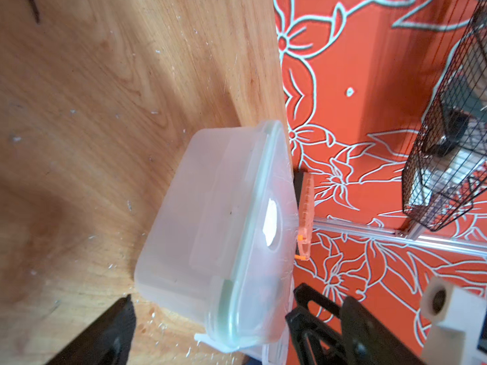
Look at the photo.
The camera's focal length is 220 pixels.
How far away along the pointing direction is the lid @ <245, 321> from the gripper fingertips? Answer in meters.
0.011 metres along the approach axis.
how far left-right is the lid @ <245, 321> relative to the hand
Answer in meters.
Something like 0.005 metres right.
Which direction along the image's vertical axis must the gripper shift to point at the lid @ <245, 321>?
Down, in the image.
